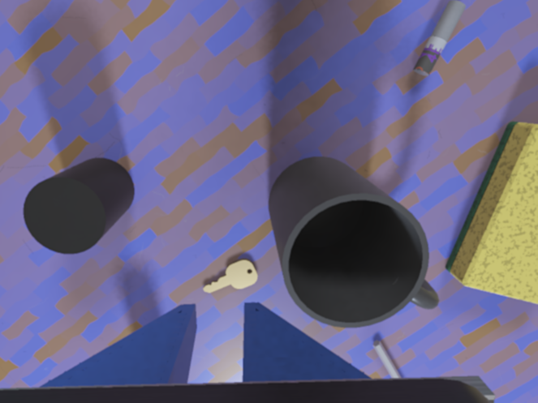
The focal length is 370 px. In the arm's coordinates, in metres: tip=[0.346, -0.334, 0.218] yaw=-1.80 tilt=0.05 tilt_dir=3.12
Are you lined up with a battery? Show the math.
Battery: pixel (439, 37)
Going straight down, the gripper lands at: (231, 190)
Offset right in the picture ≈ 0.131 m
Offset up in the picture ≈ 0.095 m
Picture right, in the arm's axes = (cos(yaw), sin(yaw)) = (cos(-1.80), sin(-1.80)) = (-0.227, -0.974)
Picture up, in the arm's axes = (-sin(yaw), cos(yaw)) = (0.974, -0.227)
Move = offset right · picture right + offset up · picture up = 0.131 · (-0.227, -0.974) + 0.095 · (0.974, -0.227) = (0.063, -0.149) m
Target = tip + move = (0.346, -0.334) + (0.063, -0.149) = (0.409, -0.483) m
Distance to move = √(0.063² + (-0.149)²) = 0.162 m
Lined up (within 0.02 m)? 0.162 ≥ 0.02, so no
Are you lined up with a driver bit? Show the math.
Driver bit: pixel (385, 359)
Going straight down, the gripper lands at: (231, 190)
Offset right in the picture ≈ 0.115 m
Offset up in the picture ≈ -0.140 m
Picture right, in the arm's axes = (cos(yaw), sin(yaw)) = (cos(-1.80), sin(-1.80)) = (-0.227, -0.974)
Picture up, in the arm's axes = (-sin(yaw), cos(yaw)) = (0.974, -0.227)
Move = offset right · picture right + offset up · picture up = 0.115 · (-0.227, -0.974) + (-0.140) · (0.974, -0.227) = (-0.162, -0.080) m
Target = tip + move = (0.346, -0.334) + (-0.162, -0.080) = (0.184, -0.414) m
Distance to move = √((-0.162)² + (-0.080)²) = 0.181 m
Lined up (within 0.02 m)? 0.181 ≥ 0.02, so no
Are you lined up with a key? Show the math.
Key: pixel (235, 276)
Going straight down, the gripper lands at: (231, 190)
Offset right in the picture ≈ 0.000 m
Offset up in the picture ≈ -0.065 m
Picture right, in the arm's axes = (cos(yaw), sin(yaw)) = (cos(-1.80), sin(-1.80)) = (-0.227, -0.974)
Picture up, in the arm's axes = (-sin(yaw), cos(yaw)) = (0.974, -0.227)
Move = offset right · picture right + offset up · picture up = 0.000 · (-0.227, -0.974) + (-0.065) · (0.974, -0.227) = (-0.063, 0.015) m
Target = tip + move = (0.346, -0.334) + (-0.063, 0.015) = (0.283, -0.319) m
Distance to move = √((-0.063)² + 0.015²) = 0.065 m
Lined up (within 0.02 m)? 0.065 ≥ 0.02, so no
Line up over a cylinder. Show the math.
Cylinder: pixel (78, 205)
Going straight down, the gripper lands at: (231, 190)
Offset right in the picture ≈ -0.082 m
Offset up in the picture ≈ 0.010 m (measured parallel to the ground, though from here the point appears below the landing spot)
Picture right, in the arm's axes = (cos(yaw), sin(yaw)) = (cos(-1.80), sin(-1.80)) = (-0.227, -0.974)
Picture up, in the arm's axes = (-sin(yaw), cos(yaw)) = (0.974, -0.227)
Move = offset right · picture right + offset up · picture up = -0.082 · (-0.227, -0.974) + 0.010 · (0.974, -0.227) = (0.028, 0.078) m
Target = tip + move = (0.346, -0.334) + (0.028, 0.078) = (0.374, -0.256) m
Distance to move = √(0.028² + 0.078²) = 0.083 m
Lined up already (within 0.02 m)? 0.083 ≥ 0.02, so no
